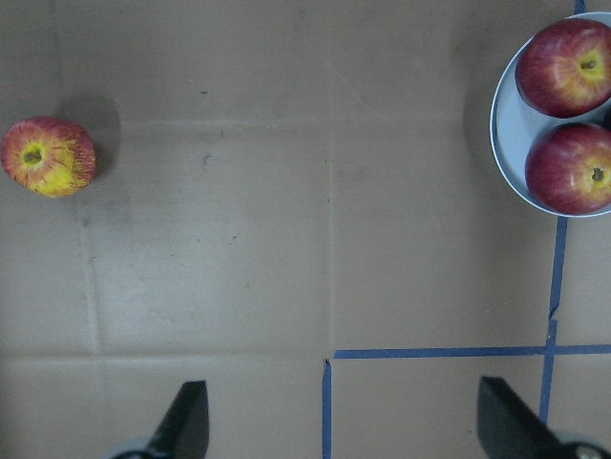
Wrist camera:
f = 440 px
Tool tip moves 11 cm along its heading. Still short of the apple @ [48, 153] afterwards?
Yes
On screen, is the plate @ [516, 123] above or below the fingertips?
Above
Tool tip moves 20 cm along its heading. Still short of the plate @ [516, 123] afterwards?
Yes
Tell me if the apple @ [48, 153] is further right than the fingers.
No
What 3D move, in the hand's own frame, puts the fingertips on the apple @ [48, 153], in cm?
Left: 22.9 cm; up: 9.7 cm; forward: 22.0 cm
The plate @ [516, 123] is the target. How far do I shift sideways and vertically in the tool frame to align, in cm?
Right: 18.5 cm; up: 12.8 cm
